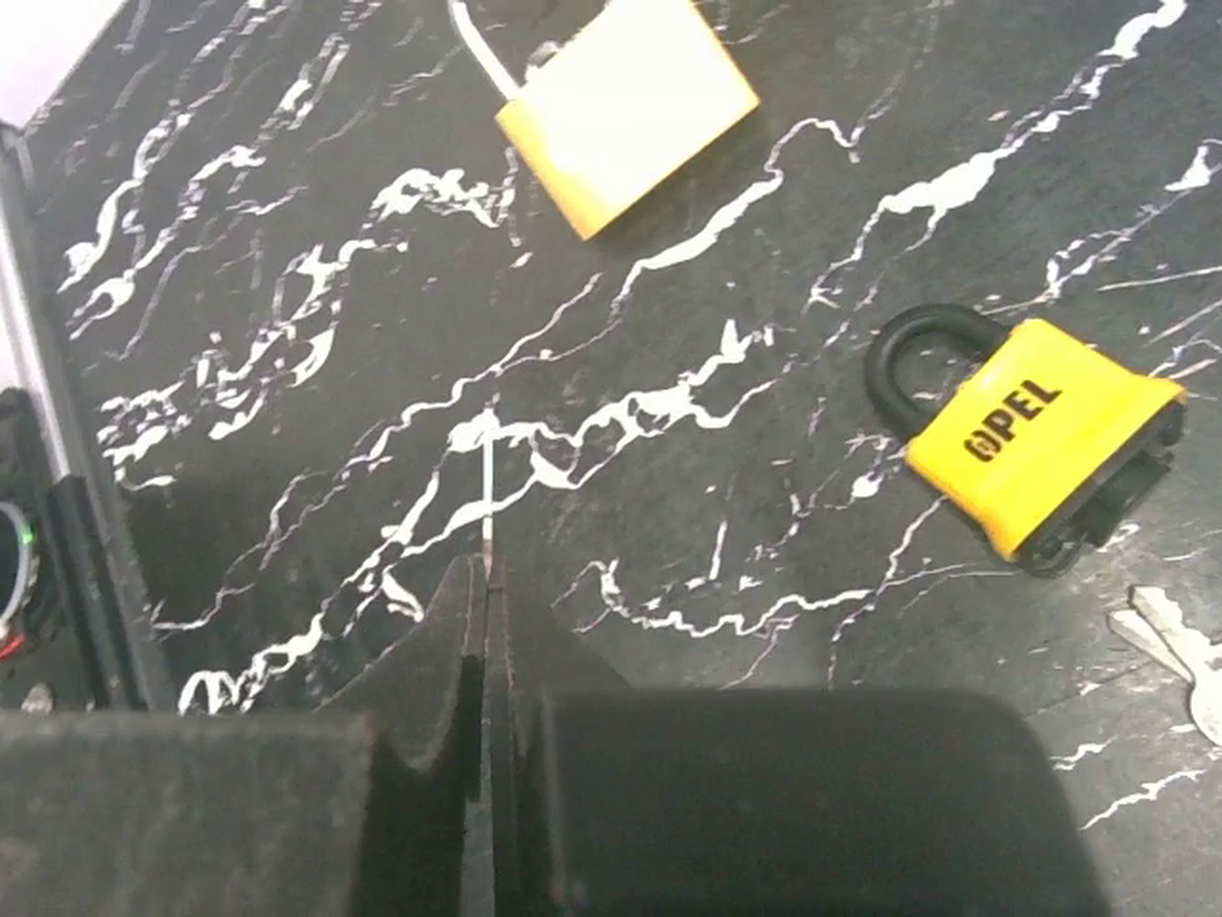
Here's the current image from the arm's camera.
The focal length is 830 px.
After the wrist spins the camera 360 degrees about its viewing axis, where does the padlock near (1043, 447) appear, right or left? Answer: Right.
If this photo were mirrored left to right, would the padlock end up on the left half? Answer: Yes.
